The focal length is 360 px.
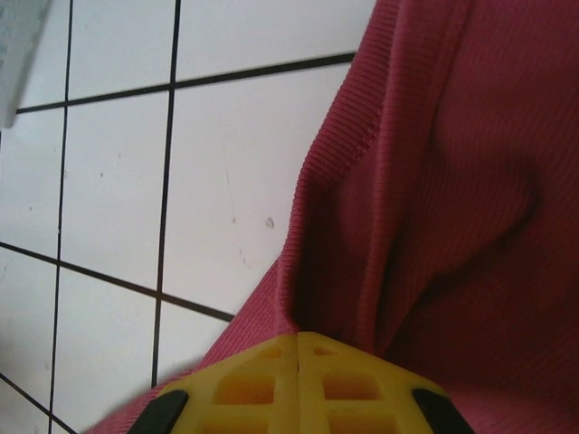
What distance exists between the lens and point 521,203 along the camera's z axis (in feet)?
0.283

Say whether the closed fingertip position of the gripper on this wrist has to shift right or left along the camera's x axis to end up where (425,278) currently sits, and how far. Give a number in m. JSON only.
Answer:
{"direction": "right", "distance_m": 0.034}

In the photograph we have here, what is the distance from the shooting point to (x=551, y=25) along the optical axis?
0.085 meters

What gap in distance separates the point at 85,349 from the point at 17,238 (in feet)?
0.365

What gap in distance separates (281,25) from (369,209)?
8.2 cm

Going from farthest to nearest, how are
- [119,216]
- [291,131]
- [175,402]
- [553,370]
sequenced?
[119,216]
[291,131]
[553,370]
[175,402]

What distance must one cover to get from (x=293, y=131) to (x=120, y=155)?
108mm

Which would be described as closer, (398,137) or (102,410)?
(398,137)

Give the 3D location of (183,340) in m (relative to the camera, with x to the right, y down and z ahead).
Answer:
(-0.049, 0.055, 0.163)

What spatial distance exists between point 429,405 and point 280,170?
95 millimetres

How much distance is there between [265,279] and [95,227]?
0.408ft

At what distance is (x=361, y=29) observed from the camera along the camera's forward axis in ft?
0.387

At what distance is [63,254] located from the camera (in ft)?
0.728

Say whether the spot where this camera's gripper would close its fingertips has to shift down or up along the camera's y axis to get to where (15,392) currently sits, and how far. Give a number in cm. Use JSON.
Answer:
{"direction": "down", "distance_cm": 9.1}

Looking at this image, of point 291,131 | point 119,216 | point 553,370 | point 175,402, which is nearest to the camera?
point 175,402

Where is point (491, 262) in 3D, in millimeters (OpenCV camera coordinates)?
(51, 11, 90)

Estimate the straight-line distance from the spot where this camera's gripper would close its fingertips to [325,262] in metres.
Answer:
0.029

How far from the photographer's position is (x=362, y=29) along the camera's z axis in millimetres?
118

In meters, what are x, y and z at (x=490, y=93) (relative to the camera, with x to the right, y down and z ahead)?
(0.051, -0.032, 0.090)

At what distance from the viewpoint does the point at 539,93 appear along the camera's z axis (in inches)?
3.35

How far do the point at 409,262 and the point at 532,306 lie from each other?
3.0cm

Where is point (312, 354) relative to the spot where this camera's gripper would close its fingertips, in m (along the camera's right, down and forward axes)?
(0.003, -0.005, -0.016)

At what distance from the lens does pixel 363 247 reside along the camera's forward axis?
10.5cm

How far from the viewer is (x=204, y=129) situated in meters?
0.156

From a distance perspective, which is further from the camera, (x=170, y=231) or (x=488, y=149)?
(x=170, y=231)

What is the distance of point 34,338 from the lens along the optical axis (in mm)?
243

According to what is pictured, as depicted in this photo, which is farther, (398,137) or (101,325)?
(101,325)
